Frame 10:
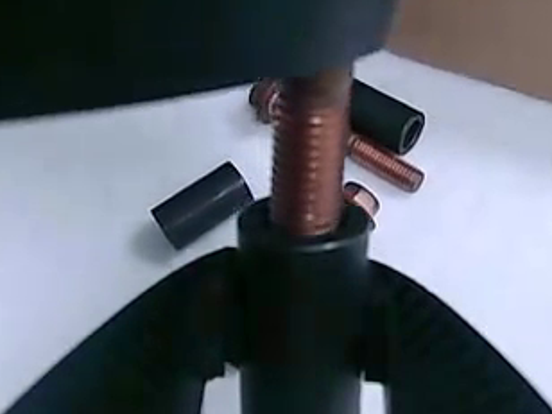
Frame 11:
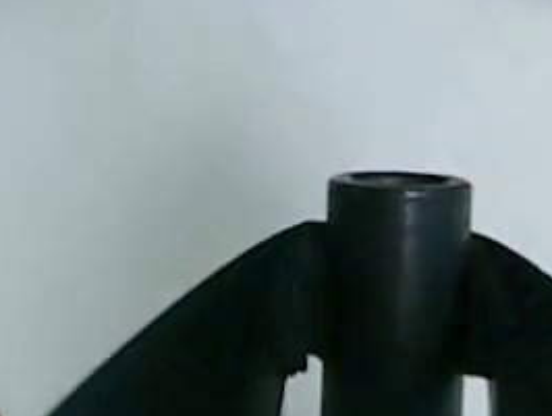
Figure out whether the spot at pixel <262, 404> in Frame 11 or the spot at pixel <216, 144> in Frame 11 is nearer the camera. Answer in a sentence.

The spot at pixel <262, 404> in Frame 11 is nearer the lens.

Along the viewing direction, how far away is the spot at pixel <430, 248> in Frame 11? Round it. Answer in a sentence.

The spot at pixel <430, 248> in Frame 11 sits about 13 centimetres away.

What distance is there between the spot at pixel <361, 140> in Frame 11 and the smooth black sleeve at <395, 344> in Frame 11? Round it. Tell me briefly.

approx 19 centimetres

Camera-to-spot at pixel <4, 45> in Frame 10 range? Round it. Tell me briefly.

That's 6 centimetres.

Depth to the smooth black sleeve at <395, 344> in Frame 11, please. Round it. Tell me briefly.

Roughly 13 centimetres.

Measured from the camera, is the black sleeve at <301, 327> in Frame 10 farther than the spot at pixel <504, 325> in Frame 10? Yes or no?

No.

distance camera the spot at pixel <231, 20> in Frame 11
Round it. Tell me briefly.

Approximately 35 centimetres.

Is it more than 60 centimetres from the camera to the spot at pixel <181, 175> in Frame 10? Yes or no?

No.

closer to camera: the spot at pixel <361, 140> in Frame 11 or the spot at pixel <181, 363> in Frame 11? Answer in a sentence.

The spot at pixel <181, 363> in Frame 11 is closer to the camera.

